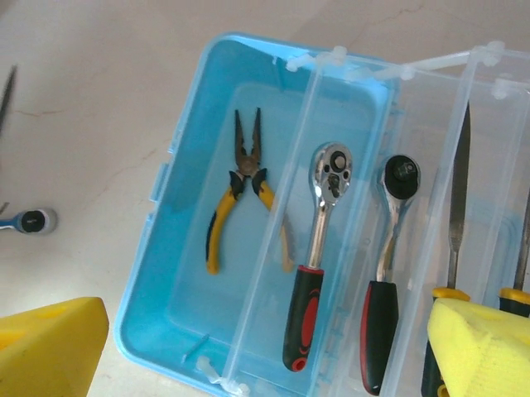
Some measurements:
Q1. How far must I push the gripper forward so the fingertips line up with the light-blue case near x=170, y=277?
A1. 164 millimetres

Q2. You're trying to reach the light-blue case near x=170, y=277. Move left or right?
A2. left

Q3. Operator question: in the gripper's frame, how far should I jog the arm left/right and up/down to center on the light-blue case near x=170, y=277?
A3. left by 89 millimetres, down by 127 millimetres

